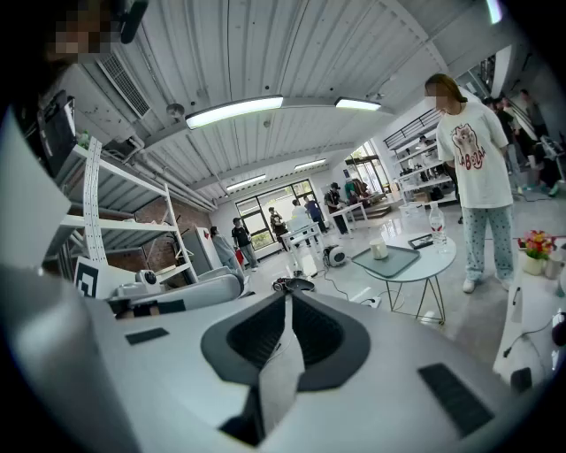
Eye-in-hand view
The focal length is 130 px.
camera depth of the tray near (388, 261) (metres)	0.56
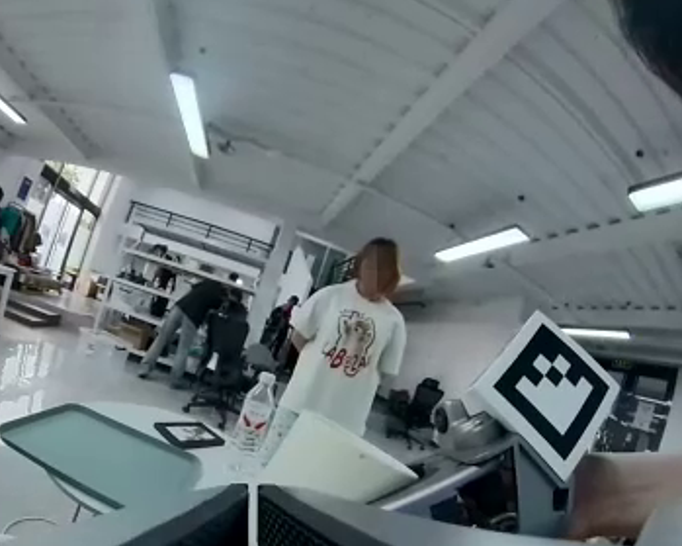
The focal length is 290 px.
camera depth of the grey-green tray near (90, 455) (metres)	0.31
